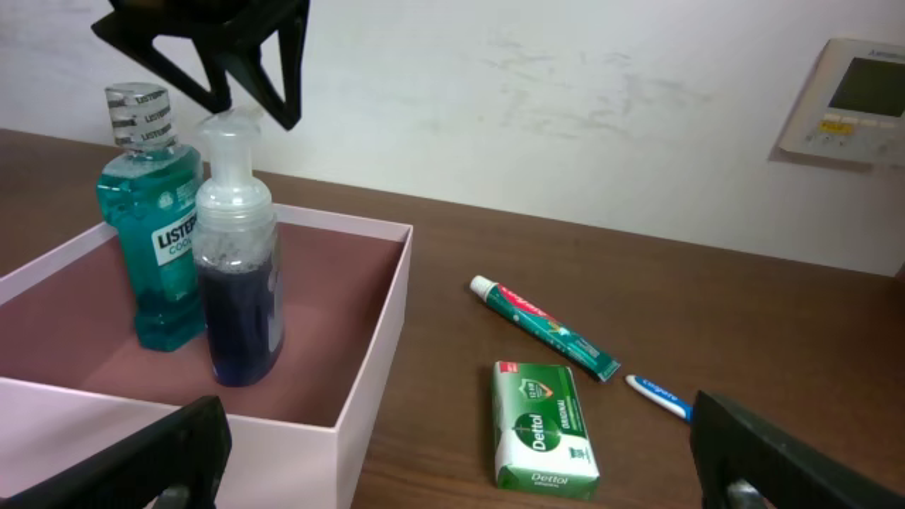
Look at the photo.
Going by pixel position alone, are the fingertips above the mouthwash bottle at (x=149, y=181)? No.
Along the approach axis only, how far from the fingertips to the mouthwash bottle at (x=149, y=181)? Approximately 186 millimeters.
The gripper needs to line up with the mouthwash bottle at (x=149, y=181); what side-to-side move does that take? 176 millimeters left.
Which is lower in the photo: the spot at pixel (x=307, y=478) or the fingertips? The spot at pixel (x=307, y=478).
